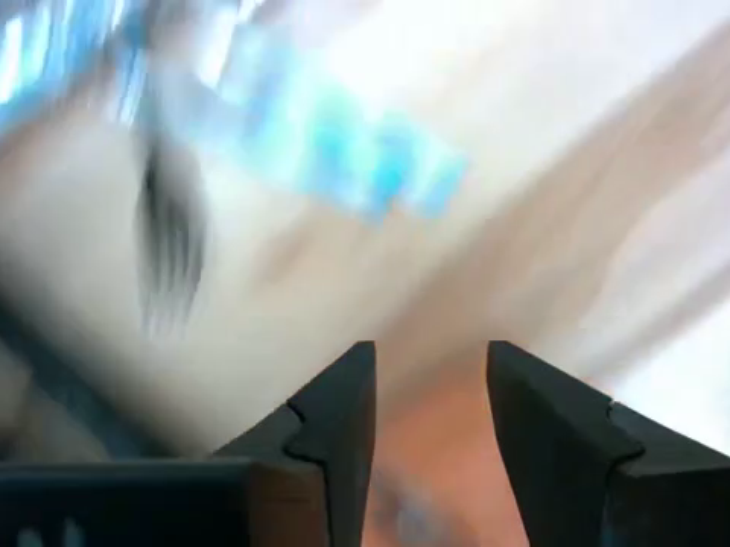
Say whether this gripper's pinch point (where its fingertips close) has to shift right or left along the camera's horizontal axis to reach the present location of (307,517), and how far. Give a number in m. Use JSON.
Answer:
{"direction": "left", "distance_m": 0.021}

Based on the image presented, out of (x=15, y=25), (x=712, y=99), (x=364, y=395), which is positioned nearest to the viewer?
(x=364, y=395)

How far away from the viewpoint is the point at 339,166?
7.66 inches

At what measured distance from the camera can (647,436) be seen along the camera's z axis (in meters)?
0.06

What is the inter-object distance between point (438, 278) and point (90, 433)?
0.510 feet

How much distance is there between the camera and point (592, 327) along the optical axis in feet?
0.72

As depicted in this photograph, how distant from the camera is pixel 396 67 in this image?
0.19m

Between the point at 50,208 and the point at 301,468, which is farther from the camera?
the point at 50,208

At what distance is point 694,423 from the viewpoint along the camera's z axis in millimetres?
233

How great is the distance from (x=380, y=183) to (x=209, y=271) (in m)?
0.08

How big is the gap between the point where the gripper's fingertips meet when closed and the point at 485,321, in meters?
0.12

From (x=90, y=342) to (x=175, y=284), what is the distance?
0.04 m

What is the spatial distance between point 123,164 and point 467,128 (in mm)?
136

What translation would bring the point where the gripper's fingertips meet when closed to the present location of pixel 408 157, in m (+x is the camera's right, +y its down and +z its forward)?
(0.002, -0.067, 0.089)

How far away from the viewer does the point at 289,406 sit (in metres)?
0.07

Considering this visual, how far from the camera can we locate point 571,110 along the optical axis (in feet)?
0.64

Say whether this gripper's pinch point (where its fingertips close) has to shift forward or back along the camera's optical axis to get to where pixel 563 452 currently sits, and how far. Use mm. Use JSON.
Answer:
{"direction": "back", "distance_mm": 40}

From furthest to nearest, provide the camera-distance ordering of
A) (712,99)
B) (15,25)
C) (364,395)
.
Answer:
(712,99), (15,25), (364,395)

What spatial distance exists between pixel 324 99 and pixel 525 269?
11.0cm

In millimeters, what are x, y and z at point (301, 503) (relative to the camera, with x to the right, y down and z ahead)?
(-6, 22, 47)

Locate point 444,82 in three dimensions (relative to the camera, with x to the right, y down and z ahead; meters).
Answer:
(0.031, -0.075, 0.193)

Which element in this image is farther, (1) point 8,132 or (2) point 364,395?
(1) point 8,132

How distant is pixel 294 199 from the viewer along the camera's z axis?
20.1 centimetres

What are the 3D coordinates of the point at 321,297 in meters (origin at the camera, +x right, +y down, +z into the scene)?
(-0.018, 0.010, 0.212)

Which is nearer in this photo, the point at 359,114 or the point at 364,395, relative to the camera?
the point at 364,395

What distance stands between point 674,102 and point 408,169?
0.374ft

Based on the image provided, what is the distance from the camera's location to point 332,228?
0.20 metres
